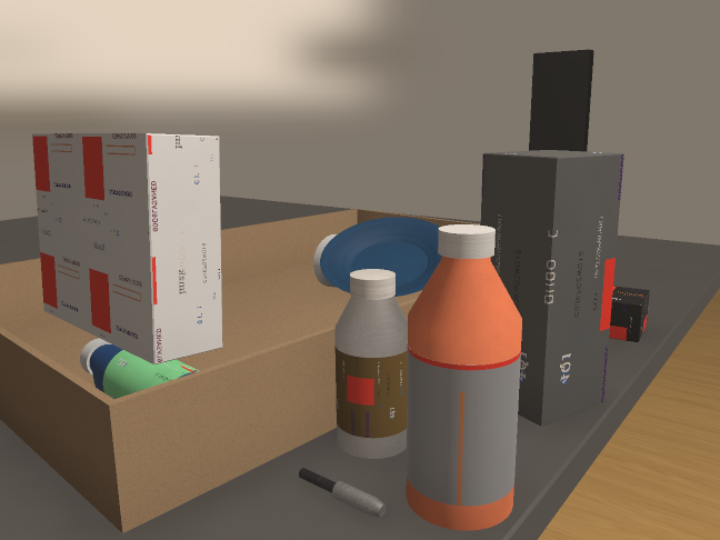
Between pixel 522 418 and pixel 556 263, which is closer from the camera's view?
pixel 556 263

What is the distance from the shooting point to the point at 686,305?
73.8 cm

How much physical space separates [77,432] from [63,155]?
0.240 m

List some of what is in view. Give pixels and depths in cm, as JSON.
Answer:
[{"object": "bottle", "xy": [371, 368], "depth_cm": 39.8}, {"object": "box", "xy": [132, 239], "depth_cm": 43.5}, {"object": "plug", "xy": [346, 493], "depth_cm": 36.2}]

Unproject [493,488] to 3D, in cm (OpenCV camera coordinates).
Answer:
(7.2, 11.7, 33.9)

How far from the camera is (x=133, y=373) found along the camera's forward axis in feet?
1.446

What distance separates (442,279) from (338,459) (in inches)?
6.19

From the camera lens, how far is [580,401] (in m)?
0.473

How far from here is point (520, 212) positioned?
0.441 m

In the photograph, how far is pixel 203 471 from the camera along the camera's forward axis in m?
0.375

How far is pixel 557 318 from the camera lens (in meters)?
0.439

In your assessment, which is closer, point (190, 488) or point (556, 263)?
point (190, 488)

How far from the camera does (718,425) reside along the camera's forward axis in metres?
2.104

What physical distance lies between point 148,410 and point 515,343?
0.200 m

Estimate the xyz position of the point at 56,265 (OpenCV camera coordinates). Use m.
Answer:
(-0.259, -0.004, 0.536)

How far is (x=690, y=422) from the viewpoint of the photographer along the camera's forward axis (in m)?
2.121

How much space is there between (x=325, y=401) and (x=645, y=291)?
39.1cm

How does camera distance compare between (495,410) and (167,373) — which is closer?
(495,410)
